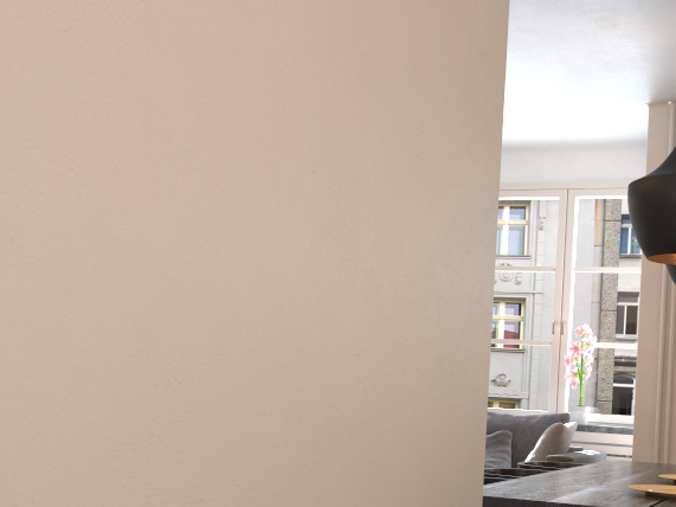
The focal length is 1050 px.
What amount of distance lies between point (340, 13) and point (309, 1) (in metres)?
0.06

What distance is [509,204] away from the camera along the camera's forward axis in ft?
211

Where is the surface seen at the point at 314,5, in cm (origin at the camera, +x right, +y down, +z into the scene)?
(-2, -20, 86)

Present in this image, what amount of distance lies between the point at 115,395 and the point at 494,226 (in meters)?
0.76

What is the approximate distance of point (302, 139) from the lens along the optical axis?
84 centimetres

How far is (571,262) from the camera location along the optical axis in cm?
736

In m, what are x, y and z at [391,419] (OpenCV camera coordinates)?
(0.05, 0.16, 1.00)

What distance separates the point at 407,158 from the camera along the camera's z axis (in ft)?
3.41

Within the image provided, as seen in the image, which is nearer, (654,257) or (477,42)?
(477,42)

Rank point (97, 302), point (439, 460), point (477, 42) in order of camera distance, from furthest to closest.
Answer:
1. point (477, 42)
2. point (439, 460)
3. point (97, 302)

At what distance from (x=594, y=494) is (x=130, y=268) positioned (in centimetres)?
263

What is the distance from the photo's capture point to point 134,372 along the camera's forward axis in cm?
64

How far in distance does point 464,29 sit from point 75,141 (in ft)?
2.26

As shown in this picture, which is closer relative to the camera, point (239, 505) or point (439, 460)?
point (239, 505)

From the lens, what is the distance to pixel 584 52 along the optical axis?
5.54 m

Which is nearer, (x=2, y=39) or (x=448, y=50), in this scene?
(x=2, y=39)

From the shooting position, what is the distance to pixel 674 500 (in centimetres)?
295

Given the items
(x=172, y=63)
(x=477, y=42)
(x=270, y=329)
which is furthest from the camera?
(x=477, y=42)

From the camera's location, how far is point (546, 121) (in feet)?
22.7

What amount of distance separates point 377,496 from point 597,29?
4585mm

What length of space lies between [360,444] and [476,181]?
418mm

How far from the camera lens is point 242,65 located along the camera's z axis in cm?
76

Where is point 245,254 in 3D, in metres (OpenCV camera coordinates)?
(-0.07, 0.00, 0.76)
